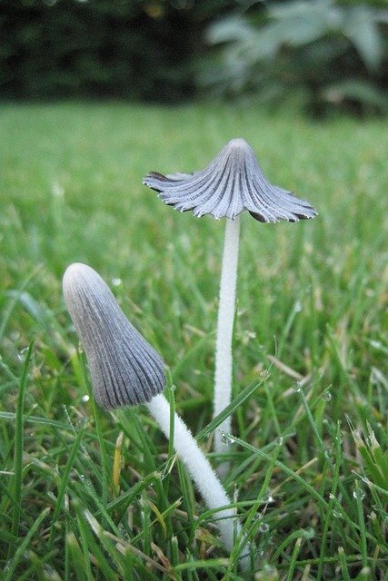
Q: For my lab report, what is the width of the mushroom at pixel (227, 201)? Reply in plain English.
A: Side to side, the width of the mushroom at pixel (227, 201) is about 43 millimeters.
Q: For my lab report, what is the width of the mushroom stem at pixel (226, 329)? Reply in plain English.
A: Side to side, the width of the mushroom stem at pixel (226, 329) is about 4 millimeters.
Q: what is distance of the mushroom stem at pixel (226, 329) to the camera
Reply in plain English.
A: The mushroom stem at pixel (226, 329) has a depth from the camera of 238 millimeters.
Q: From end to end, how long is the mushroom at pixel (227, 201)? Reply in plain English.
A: The physical length of the mushroom at pixel (227, 201) comes to roughly 78 millimeters.
